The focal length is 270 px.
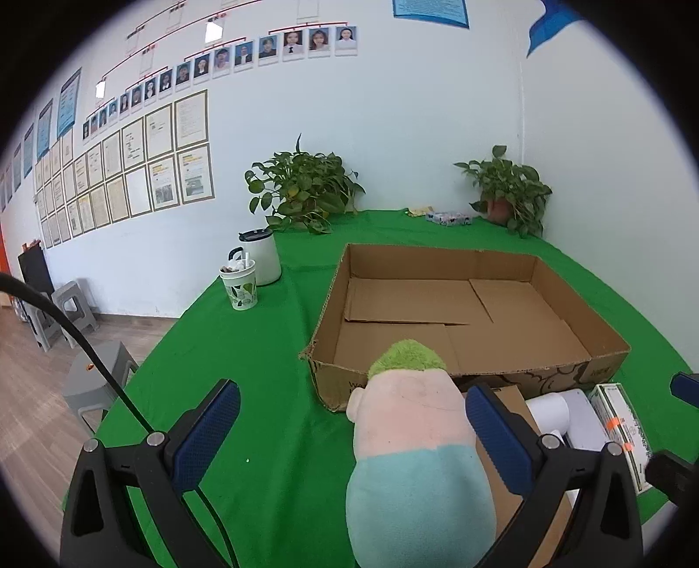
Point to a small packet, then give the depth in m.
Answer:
(449,217), 1.093 m

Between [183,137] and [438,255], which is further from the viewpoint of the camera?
[183,137]

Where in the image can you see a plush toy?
[415,454]

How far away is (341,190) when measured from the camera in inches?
40.68

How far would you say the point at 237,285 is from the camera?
0.449 metres

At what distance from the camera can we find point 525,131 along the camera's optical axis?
2.801 ft

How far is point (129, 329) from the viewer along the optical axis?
1.678 meters

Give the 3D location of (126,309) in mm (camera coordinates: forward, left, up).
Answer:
(2058, 2352, -67)

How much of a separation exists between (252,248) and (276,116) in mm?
1021

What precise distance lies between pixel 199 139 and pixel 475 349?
174.3cm

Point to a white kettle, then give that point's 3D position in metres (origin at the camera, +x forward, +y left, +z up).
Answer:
(263, 256), at (0.528, 0.183, 0.096)

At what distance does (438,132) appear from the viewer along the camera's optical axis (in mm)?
978

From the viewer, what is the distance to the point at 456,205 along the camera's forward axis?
3.704 ft

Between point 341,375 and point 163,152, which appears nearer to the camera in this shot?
point 341,375

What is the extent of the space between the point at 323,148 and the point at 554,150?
3.742ft

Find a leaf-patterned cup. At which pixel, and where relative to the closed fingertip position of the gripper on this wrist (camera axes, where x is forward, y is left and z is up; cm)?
(240,284), offset (31.9, 19.8, 6.8)

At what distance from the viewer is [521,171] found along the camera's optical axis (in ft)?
2.961

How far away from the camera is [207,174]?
131.1cm

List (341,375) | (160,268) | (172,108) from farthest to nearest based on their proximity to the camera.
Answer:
(160,268) → (172,108) → (341,375)

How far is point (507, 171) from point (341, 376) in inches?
46.60

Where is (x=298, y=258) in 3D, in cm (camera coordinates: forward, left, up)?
(70.0, 14.2, 11.8)
